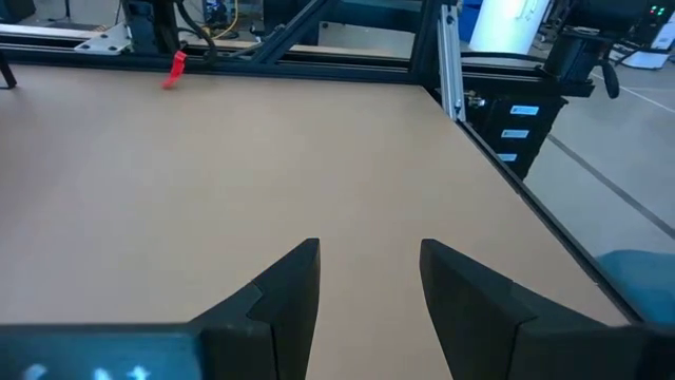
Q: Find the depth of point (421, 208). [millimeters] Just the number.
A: 281
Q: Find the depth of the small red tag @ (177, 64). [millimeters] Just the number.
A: 410
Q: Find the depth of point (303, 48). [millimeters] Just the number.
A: 517
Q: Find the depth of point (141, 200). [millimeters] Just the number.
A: 254
